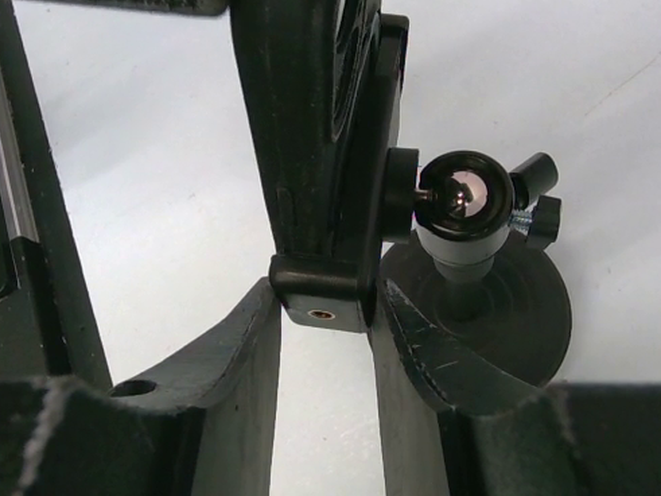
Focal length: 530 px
depth at point (37,85): 456 mm
point (403,178) depth: 143 mm
camera range to point (352,303): 126 mm
